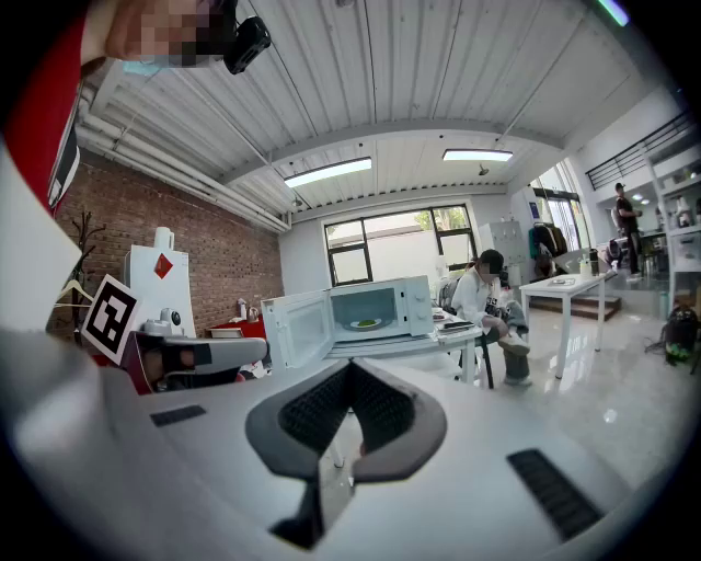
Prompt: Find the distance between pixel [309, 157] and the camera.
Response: 2.09 m.

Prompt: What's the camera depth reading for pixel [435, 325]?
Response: 0.70 m.

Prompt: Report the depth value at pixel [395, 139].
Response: 1.90 m.

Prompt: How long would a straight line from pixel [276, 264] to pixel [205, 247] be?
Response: 1.90 m.

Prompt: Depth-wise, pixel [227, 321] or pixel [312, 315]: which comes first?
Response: Pixel [312, 315].

